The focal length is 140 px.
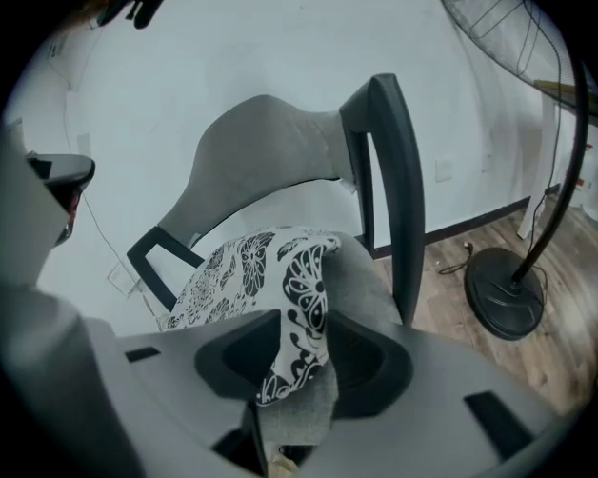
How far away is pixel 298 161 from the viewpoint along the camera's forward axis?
306mm

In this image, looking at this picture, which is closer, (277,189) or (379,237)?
(277,189)

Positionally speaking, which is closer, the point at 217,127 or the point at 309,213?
the point at 217,127

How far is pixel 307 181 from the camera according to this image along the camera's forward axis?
1.121 ft

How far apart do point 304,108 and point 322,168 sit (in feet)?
0.833

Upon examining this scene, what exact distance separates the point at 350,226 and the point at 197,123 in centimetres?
71.6

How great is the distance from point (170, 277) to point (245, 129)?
1.281 m

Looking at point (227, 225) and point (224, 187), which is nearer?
point (224, 187)

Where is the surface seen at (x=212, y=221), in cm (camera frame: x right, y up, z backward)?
(-25.8, 5.3, -39.6)

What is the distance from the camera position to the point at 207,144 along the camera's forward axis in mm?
329

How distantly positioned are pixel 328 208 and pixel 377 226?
0.776 feet

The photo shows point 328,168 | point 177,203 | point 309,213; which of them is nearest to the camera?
point 328,168

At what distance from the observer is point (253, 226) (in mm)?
612

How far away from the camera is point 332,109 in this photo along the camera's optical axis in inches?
13.28

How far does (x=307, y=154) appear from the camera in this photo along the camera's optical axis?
0.923 feet

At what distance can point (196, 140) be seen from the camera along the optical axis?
41.4cm

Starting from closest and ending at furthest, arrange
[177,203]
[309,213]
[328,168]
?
[328,168] → [177,203] → [309,213]

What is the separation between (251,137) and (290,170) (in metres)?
0.138

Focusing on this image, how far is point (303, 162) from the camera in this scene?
0.300 metres

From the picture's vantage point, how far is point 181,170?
0.487m

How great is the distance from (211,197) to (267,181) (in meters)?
0.169

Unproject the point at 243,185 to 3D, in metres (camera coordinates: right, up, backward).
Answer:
(-0.157, 0.151, -0.378)

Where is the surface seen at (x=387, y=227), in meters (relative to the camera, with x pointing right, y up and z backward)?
(0.392, 0.053, -0.582)
